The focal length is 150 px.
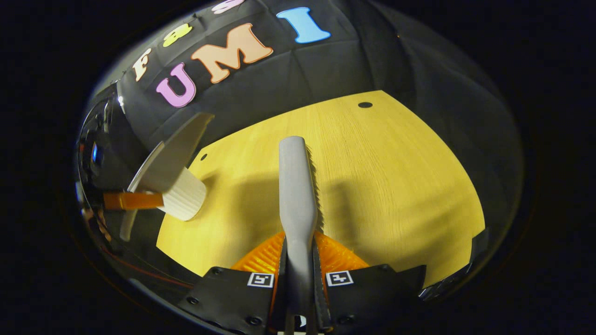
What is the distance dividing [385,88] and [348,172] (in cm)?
63.3

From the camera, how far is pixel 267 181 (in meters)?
0.373

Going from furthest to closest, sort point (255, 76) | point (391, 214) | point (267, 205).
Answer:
point (255, 76) > point (267, 205) > point (391, 214)

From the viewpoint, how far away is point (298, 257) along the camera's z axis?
105 mm

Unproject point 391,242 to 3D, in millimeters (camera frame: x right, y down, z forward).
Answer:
(152, 105, 183)

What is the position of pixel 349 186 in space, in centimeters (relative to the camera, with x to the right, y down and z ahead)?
(10.7, 0.9, 27.8)

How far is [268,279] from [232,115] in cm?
83.6

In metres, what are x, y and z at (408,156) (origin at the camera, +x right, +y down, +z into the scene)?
(0.249, -0.063, 0.258)

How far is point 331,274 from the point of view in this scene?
70 mm

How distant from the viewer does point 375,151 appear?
30.4 cm

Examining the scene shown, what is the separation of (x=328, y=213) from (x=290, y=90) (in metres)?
0.653

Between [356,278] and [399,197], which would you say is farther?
[399,197]

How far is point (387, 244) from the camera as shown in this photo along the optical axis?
0.184m

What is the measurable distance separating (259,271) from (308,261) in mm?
40

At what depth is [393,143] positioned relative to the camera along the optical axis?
0.973 ft

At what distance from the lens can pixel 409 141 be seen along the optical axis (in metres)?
0.279

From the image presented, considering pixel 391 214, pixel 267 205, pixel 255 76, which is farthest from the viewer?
pixel 255 76

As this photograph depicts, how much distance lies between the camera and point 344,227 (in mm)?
232

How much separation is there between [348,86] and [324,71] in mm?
136

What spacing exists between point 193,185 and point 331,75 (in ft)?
2.481

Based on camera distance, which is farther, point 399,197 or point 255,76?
point 255,76

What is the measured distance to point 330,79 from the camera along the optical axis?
540 mm

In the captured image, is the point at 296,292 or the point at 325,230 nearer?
the point at 296,292
